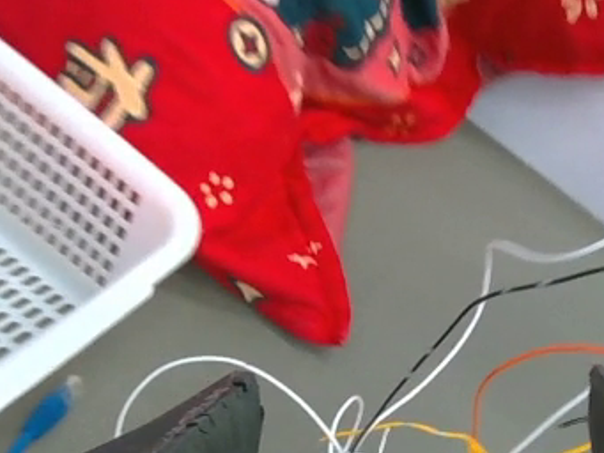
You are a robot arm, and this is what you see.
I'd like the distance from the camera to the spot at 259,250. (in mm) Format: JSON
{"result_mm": 500}
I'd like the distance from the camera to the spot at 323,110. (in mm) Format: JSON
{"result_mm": 618}
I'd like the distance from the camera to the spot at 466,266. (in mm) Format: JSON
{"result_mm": 606}
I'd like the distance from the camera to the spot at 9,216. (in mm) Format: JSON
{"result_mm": 479}
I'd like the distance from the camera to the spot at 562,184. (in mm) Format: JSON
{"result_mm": 744}
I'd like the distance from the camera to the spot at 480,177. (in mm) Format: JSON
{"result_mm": 696}
